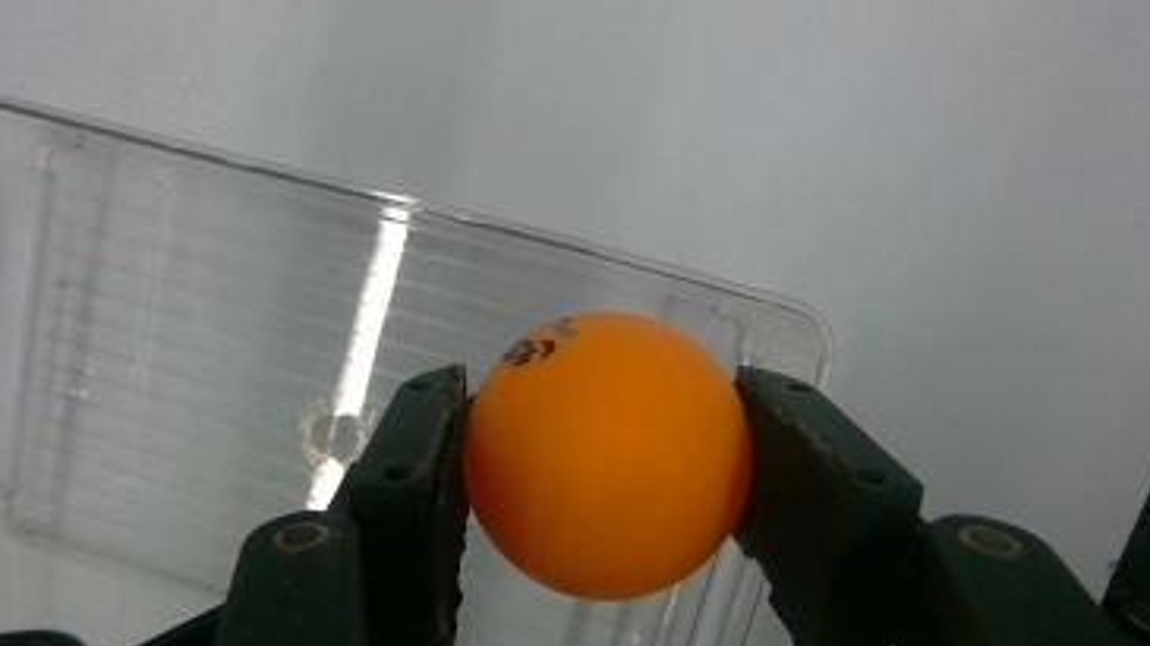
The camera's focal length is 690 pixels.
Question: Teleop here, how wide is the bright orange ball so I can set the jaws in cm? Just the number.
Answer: 3.4

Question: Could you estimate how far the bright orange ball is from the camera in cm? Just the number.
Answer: 7.4

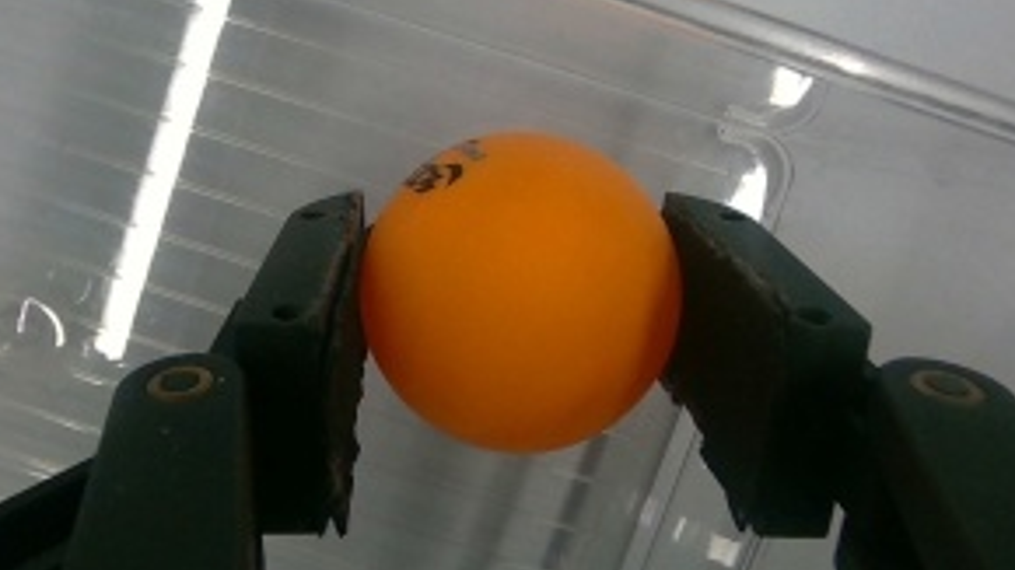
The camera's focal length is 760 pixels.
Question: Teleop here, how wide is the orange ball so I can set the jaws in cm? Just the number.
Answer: 3.6

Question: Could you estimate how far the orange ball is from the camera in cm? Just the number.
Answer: 7.4

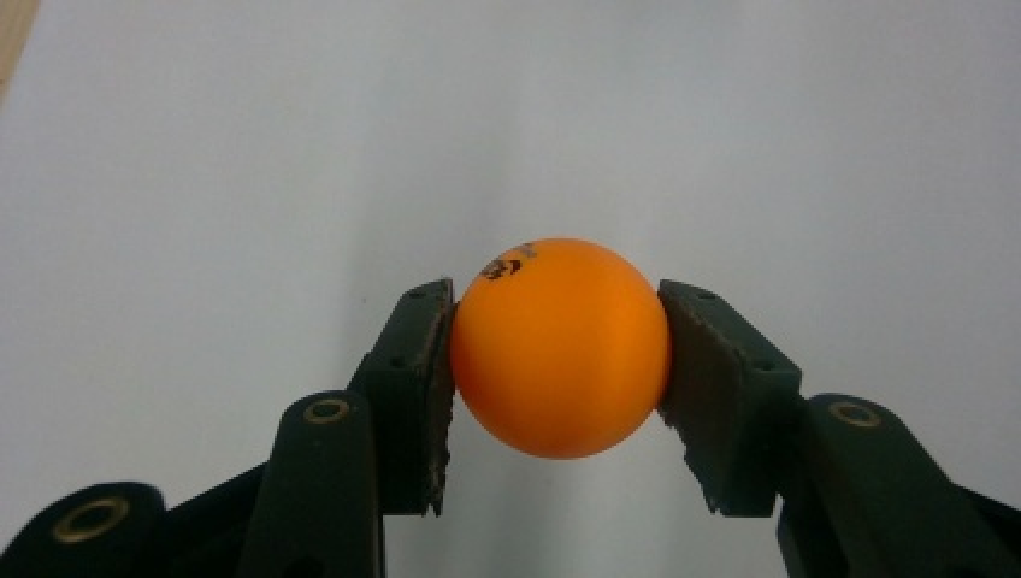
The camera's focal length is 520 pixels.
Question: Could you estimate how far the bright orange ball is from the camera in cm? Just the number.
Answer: 7.4

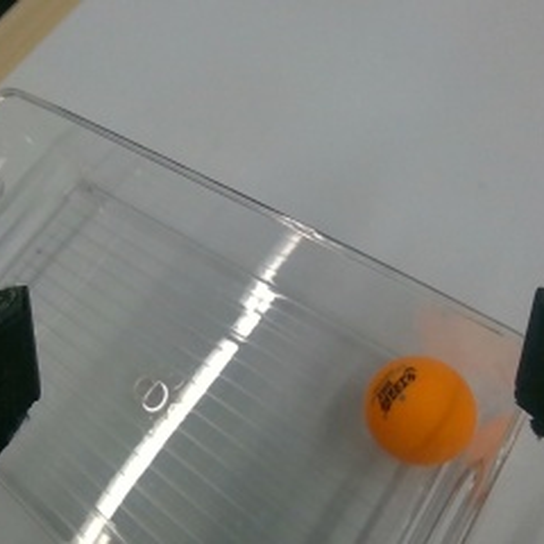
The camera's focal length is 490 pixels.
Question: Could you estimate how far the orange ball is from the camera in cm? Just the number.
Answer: 17.2

